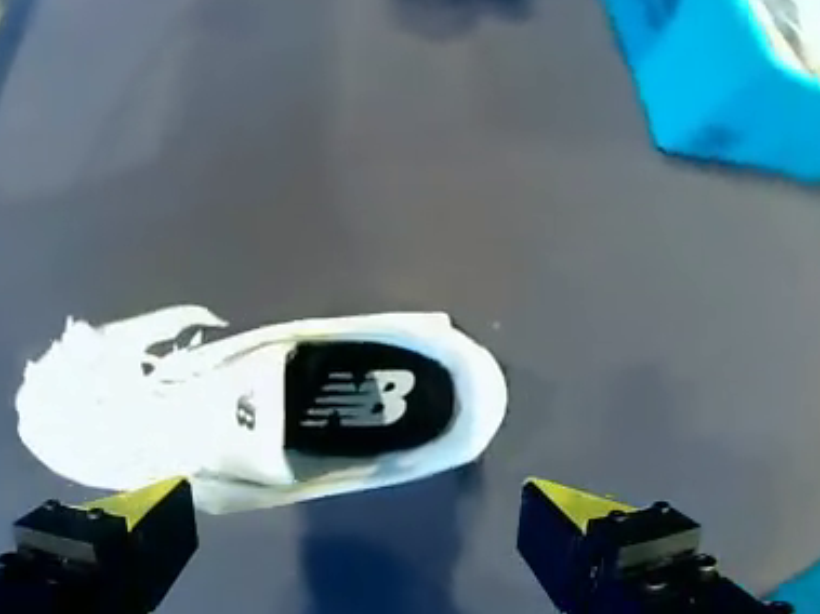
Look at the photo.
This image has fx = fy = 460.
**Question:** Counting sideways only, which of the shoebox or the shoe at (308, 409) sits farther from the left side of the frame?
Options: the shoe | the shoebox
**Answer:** the shoebox

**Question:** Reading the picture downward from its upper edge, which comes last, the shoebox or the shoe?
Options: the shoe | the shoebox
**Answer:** the shoe

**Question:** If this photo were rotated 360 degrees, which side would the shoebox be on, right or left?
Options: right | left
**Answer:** right

